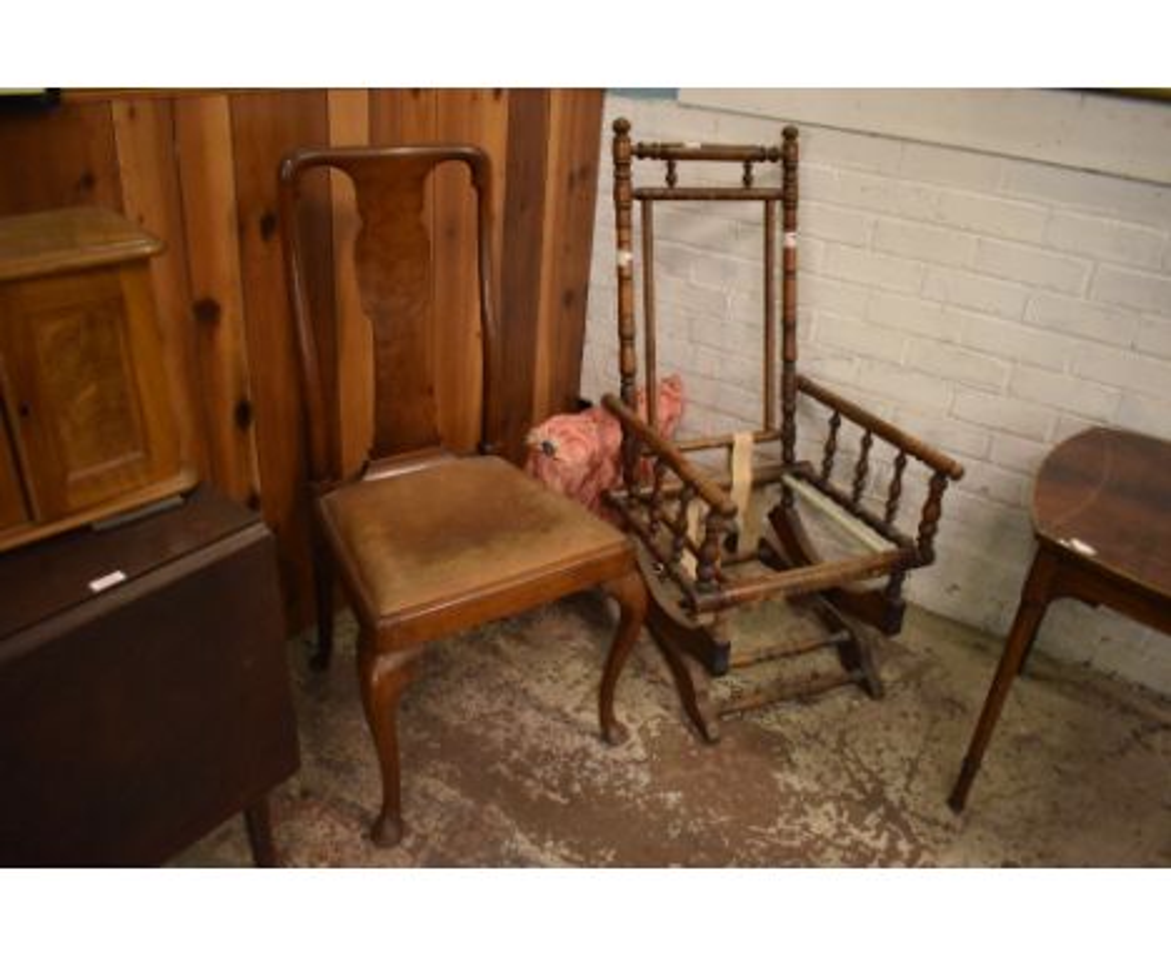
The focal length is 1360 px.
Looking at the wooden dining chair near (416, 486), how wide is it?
0.42 meters

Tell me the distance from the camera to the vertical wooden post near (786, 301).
2.48 meters

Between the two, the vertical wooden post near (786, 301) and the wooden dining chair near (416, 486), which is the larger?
The wooden dining chair

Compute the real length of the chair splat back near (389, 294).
0.49 meters

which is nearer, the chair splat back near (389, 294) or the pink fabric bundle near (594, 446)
The chair splat back

